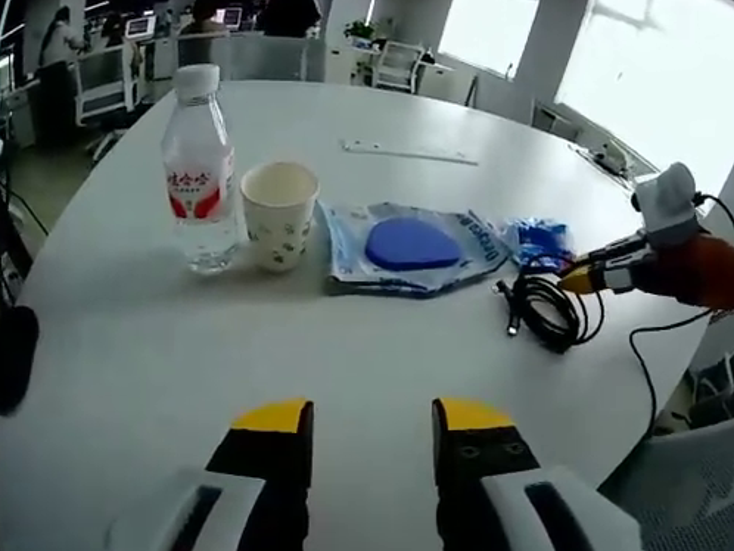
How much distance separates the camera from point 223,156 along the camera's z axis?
0.644ft

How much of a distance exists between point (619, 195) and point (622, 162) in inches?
22.33

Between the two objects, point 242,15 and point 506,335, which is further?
point 242,15

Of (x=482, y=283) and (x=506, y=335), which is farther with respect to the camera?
(x=482, y=283)

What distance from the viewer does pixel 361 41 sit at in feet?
9.131

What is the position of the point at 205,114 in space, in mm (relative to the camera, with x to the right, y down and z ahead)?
(-112, -110, 173)

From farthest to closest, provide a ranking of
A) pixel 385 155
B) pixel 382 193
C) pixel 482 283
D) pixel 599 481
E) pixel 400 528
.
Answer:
pixel 385 155 > pixel 382 193 > pixel 482 283 > pixel 599 481 > pixel 400 528

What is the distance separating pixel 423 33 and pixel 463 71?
137.5cm

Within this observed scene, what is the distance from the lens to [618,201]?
0.784 metres

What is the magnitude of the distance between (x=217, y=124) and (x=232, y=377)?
180mm

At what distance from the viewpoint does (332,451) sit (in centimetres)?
17.8

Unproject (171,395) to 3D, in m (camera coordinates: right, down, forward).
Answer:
(-0.137, 0.085, 0.176)

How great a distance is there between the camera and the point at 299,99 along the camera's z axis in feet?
2.311

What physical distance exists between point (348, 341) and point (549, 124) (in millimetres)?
2476

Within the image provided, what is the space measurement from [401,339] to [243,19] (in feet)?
11.368

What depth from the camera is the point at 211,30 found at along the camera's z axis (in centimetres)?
154.9

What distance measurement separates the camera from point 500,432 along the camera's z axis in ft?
0.244

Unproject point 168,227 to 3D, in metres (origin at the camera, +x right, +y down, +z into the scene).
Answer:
(-0.217, -0.051, 0.289)

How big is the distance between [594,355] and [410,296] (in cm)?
23.0

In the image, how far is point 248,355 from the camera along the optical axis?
0.703 ft

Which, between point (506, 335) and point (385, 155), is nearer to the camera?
point (506, 335)

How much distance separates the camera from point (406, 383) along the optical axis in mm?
225

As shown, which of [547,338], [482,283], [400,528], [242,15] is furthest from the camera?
[242,15]
